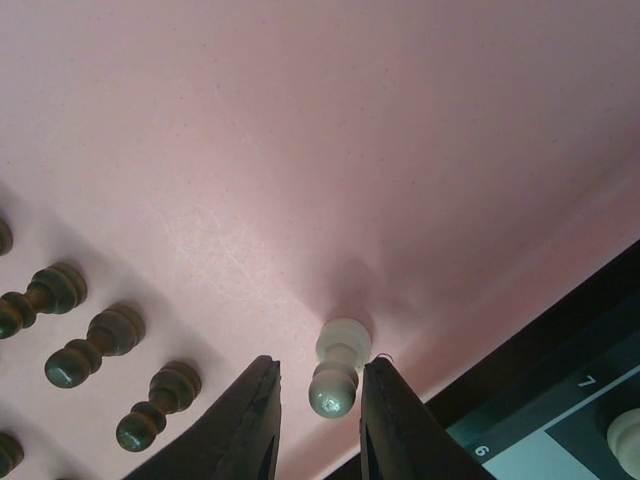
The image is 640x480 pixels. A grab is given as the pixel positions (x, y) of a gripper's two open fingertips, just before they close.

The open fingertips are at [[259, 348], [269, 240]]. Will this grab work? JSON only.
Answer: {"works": false, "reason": "misses"}

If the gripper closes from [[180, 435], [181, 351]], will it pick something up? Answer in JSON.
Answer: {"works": true}

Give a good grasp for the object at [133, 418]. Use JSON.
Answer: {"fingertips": [[132, 403], [209, 377]]}

